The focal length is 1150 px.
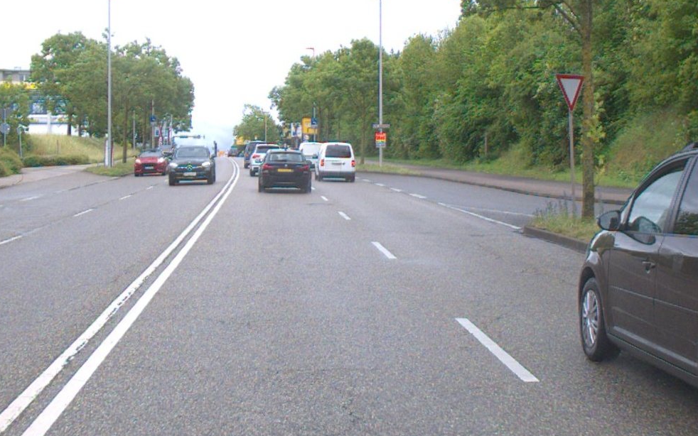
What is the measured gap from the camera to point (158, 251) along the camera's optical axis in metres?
17.5

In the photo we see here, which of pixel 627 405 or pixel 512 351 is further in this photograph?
pixel 512 351

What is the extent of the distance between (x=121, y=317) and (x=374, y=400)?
4.09 meters

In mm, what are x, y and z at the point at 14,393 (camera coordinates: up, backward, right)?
(-1084, -7454, -2176)

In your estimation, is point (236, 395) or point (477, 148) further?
point (477, 148)

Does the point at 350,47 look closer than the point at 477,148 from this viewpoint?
No

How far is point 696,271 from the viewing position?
680 cm

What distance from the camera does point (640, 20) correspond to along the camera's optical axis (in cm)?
4090

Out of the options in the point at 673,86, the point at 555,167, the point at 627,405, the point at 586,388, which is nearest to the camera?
the point at 627,405

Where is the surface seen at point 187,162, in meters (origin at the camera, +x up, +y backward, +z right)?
(2.27, -48.82, -6.91)

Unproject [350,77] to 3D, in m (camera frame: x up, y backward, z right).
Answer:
(8.52, -72.61, 0.09)

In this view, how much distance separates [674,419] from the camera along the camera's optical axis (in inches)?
273

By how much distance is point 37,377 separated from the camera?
7881 mm

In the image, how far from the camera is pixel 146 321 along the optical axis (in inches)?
412

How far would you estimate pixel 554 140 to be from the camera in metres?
50.6

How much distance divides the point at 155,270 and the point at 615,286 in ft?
24.9

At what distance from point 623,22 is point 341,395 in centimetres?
4097

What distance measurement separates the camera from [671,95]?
38864 millimetres

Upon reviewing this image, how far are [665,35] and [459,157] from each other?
112ft

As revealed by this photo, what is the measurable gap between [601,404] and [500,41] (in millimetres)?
54070

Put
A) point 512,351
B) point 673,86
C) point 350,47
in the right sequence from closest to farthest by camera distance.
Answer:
point 512,351 < point 673,86 < point 350,47

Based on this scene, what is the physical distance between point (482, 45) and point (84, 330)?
187ft

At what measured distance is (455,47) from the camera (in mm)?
73226
